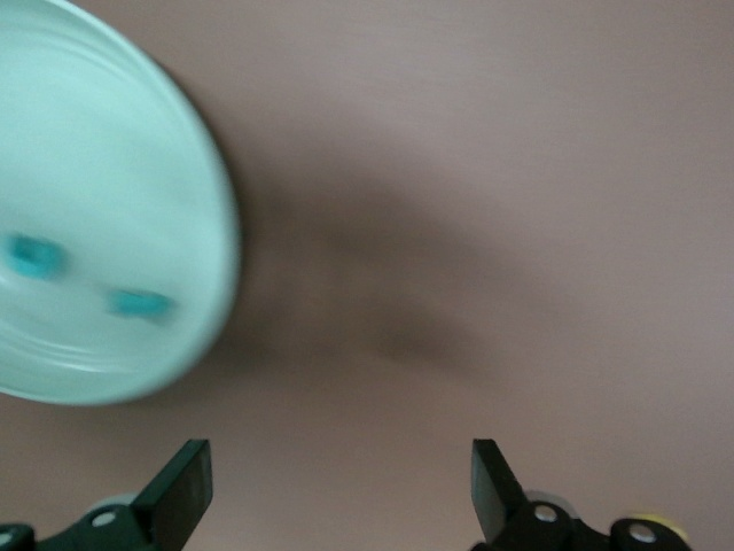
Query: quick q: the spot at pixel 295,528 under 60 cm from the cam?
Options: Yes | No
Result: Yes
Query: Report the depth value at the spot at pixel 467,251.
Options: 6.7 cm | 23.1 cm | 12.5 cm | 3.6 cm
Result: 23.1 cm
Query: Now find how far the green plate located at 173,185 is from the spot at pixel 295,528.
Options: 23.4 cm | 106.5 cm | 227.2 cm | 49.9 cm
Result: 23.4 cm
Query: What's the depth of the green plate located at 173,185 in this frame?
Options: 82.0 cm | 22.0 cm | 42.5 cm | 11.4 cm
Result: 22.0 cm
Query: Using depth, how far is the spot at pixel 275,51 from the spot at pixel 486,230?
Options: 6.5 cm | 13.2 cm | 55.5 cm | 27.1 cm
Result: 13.2 cm
